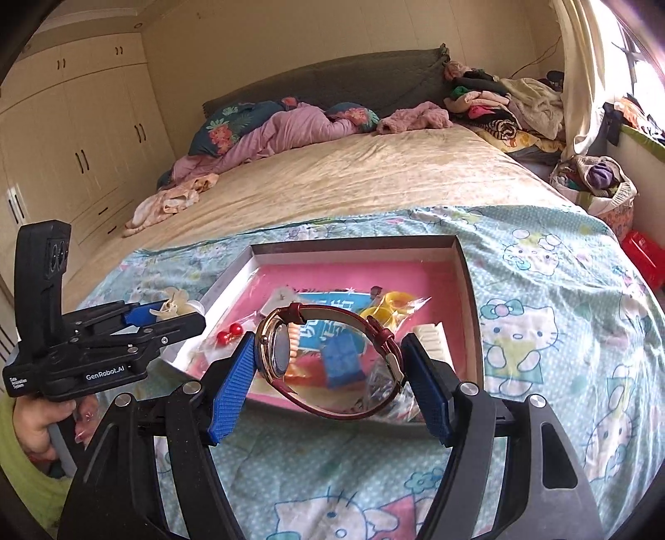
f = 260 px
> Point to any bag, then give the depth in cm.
(x=391, y=305), 24.5 centimetres
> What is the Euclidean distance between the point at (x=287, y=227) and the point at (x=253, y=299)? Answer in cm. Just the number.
19.8
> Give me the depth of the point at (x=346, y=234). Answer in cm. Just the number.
41.3
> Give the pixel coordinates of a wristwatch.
(x=333, y=362)
